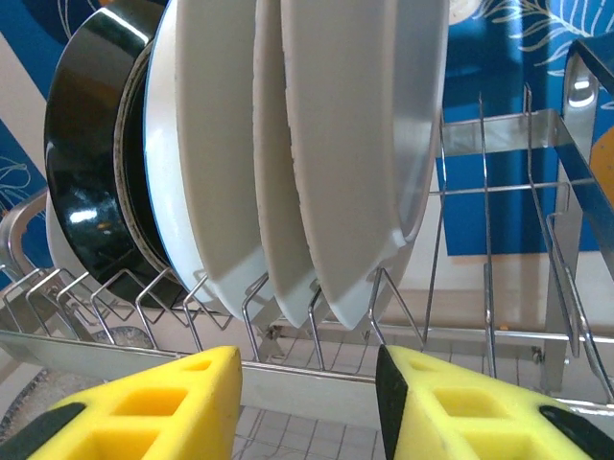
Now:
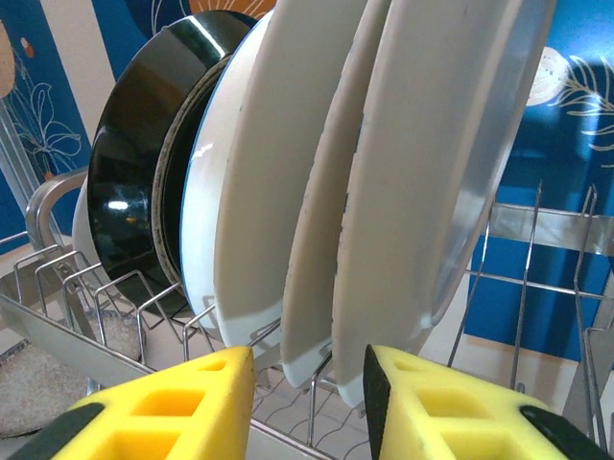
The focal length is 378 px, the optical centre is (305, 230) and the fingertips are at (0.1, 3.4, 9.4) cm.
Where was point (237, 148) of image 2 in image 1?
[182, 114]
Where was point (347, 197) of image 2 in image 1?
[290, 131]
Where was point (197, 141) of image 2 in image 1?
[145, 127]
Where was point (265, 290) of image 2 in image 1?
[246, 243]
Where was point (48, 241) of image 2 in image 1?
[27, 268]
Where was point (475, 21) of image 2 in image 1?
out of view
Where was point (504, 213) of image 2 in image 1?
[455, 131]
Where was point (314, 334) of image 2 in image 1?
[299, 270]
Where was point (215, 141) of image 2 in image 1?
[163, 121]
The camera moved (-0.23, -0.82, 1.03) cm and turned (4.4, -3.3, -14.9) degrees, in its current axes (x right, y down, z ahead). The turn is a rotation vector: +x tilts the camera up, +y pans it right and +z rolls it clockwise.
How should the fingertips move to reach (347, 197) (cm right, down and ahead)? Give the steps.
Same point in image 1: (290, 131)
Lens distortion: small
Without the rotation = (290, 131) rotated by (-4.4, 3.3, 14.9) degrees = (333, 163)
Disparity in y = 163 − 197 = -34 px
Pixels from centre = 163 − 230 = -67 px
Depth = (focal length × move down − pixels from centre × move ahead) / disparity = (378 × (-0.82) − (-67) × 1.03) / (-34) = (-309.96 − (-69.01)) / (-34) = -240.95 / (-34) = 7.1 cm
Right of the camera = (x − centre x) × depth / focal length = (347 − 305) × 7.1 / 378 = 0.8 cm
Down from the camera = (y − centre y) × depth / focal length = (197 − 230) × 7.1 / 378 = -0.6 cm
From the fingertips = (right, down, depth) − fingertips = (0.8, -0.6, 7.1) − (0.1, 3.4, 9.4) = (0.7, -4.0, -2.3) cm
Between the fingers? no
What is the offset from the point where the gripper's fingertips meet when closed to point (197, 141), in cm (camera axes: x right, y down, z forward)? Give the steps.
Same point in image 1: (145, 127)
Lens distortion: small
Without the rotation = (145, 127) rotated by (-4.4, 3.3, 14.9) degrees = (200, 126)
Disparity in y = 126 − 141 = -15 px
Pixels from centre = 126 − 230 = -104 px
Depth = (focal length × move down − pixels from centre × move ahead) / disparity = (378 × (-0.82) − (-104) × 1.03) / (-15) = (-309.96 − (-107.12)) / (-15) = -202.84 / (-15) = 13.5 cm
Right of the camera = (x − centre x) × depth / focal length = (197 − 305) × 13.5 / 378 = -3.9 cm
Down from the camera = (y − centre y) × depth / focal length = (141 − 230) × 13.5 / 378 = -3.2 cm
From the fingertips = (right, down, depth) − fingertips = (-3.9, -3.2, 13.5) − (0.1, 3.4, 9.4) = (-4.0, -6.6, 4.1) cm
Between the fingers? no
